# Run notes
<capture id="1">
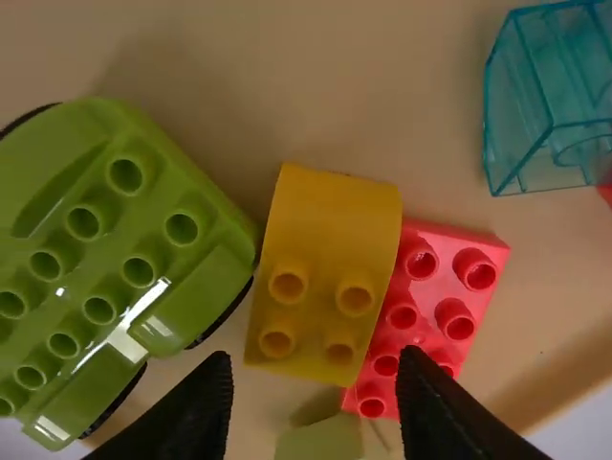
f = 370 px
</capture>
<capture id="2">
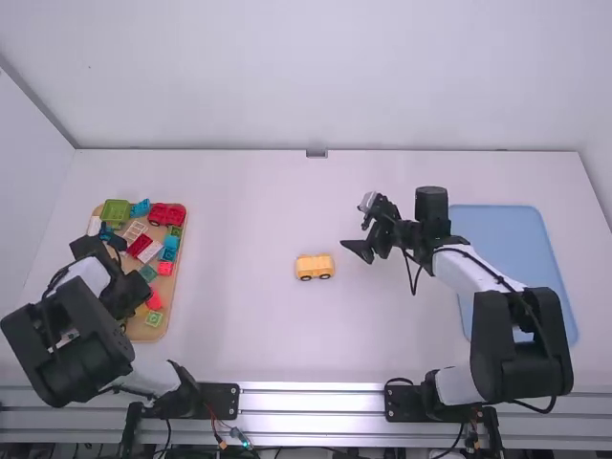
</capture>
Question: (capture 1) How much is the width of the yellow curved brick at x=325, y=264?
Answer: 3.2 cm wide.

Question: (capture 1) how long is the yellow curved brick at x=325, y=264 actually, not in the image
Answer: I'd put the yellow curved brick at x=325, y=264 at 5.6 cm.

